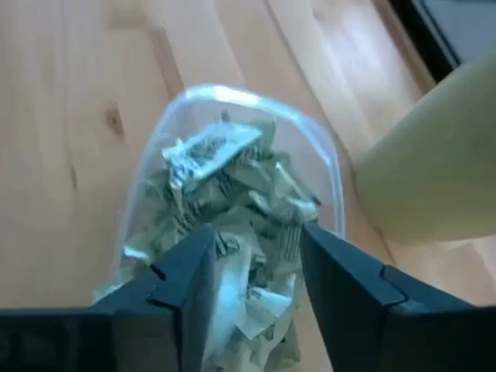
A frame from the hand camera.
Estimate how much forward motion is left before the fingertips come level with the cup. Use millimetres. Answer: 50
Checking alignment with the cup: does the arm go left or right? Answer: right
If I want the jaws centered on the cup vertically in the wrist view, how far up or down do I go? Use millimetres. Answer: 5 up
